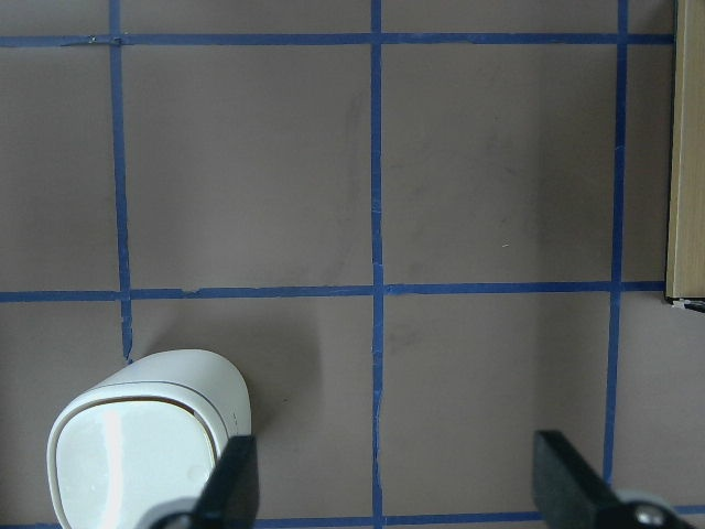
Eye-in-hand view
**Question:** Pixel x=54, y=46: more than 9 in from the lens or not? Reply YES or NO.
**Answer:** YES.

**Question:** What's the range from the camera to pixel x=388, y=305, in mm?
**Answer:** About 488 mm.

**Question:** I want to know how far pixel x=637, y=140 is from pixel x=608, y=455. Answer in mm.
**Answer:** About 311 mm.

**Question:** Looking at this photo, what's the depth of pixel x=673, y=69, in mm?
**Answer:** About 472 mm.

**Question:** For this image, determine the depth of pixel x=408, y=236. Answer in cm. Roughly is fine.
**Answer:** About 48 cm.

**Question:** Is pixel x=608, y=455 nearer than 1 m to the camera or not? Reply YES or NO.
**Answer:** YES.

